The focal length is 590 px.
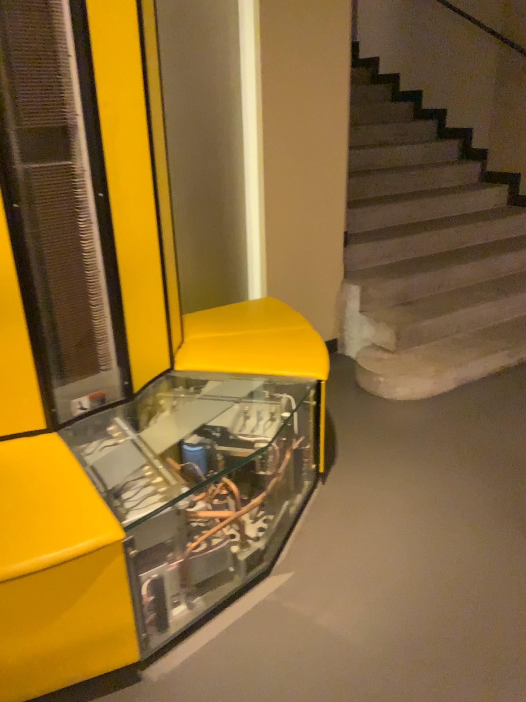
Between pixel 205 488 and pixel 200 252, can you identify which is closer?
pixel 205 488

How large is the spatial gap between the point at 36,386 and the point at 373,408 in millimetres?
1705

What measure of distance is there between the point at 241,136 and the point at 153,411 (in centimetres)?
158

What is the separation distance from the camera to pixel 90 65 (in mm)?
1633

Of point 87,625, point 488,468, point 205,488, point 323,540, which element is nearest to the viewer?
point 87,625

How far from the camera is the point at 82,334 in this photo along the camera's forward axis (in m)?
1.88

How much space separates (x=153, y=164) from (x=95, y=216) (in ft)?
1.02

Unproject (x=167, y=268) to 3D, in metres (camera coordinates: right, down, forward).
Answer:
(-0.34, -0.30, 2.11)

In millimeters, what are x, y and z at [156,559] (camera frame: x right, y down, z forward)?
(-290, 567, 1605)

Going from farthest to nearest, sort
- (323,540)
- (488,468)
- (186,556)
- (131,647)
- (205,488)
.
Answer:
(488,468) → (323,540) → (205,488) → (186,556) → (131,647)

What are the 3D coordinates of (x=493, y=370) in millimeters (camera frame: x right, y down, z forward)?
(1260, 105, 3208)

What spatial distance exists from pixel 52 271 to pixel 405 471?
5.22ft

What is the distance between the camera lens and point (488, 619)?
1.74 m

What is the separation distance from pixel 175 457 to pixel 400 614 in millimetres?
824

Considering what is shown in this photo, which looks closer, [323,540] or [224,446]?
[224,446]

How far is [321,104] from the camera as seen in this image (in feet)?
9.90

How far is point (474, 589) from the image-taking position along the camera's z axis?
185cm

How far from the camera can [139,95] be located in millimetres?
1855

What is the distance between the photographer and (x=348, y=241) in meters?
3.78

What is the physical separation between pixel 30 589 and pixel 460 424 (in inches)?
80.8

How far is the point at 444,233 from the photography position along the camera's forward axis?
13.5 feet

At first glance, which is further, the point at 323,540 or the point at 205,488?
the point at 323,540

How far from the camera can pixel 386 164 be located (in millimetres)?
4767
